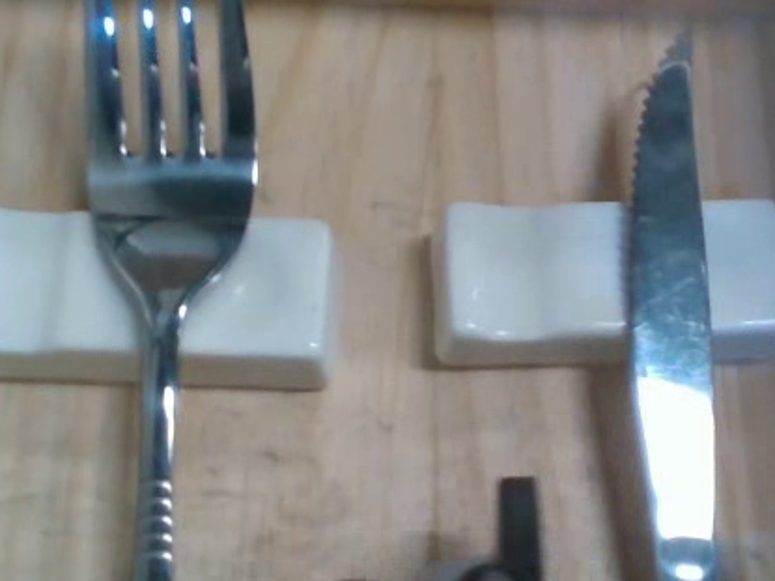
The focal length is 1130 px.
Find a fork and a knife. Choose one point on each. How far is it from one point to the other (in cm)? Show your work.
Fork: pixel (163, 275), depth ~ 22.4 cm
Knife: pixel (673, 331), depth ~ 23.4 cm
Difference in the image plane ~ 10.3 cm
Depth difference = 23.4 - 22.4 = 1.0 cm
Distance = sqrt(difference in the image plane**2 + depth difference**2) = sqrt(10.3**2 + 1.0**2) = 10.3 cm
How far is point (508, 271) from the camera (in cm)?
23.8
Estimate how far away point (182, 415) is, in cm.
23.4
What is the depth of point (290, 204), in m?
0.255
